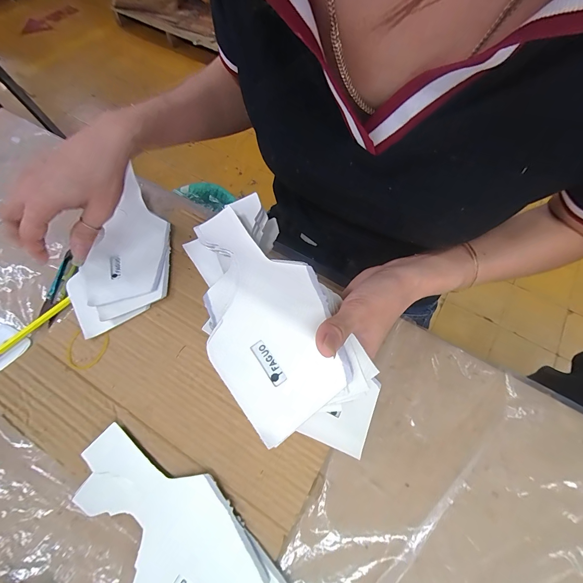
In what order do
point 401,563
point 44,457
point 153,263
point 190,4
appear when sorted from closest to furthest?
point 401,563 → point 44,457 → point 153,263 → point 190,4

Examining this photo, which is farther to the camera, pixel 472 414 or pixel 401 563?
pixel 472 414

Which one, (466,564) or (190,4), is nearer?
(466,564)

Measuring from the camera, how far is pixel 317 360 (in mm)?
215

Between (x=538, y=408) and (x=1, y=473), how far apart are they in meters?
0.504

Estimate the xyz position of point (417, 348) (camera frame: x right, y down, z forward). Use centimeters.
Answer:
(13.4, 6.1, 32.3)

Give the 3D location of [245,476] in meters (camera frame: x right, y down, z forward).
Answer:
(-0.040, 0.164, 0.270)

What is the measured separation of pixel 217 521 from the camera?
24.9 cm

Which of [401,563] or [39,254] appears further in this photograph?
[39,254]

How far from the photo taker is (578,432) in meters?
0.286

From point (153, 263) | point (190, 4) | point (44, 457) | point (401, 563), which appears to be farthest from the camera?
point (190, 4)

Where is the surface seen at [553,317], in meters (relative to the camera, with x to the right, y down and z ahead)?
(0.934, 0.094, 1.089)

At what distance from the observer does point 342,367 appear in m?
0.210

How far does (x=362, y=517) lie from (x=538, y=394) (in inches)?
8.19

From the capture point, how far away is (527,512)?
10.20 inches

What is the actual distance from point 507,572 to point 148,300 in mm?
405

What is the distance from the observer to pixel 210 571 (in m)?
0.236

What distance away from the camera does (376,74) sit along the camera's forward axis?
0.190m

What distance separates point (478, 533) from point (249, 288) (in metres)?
0.279

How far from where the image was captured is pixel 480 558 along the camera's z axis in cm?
24.6

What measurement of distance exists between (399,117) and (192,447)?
0.315m

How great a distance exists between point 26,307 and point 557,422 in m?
0.568

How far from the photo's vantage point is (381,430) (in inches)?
11.41
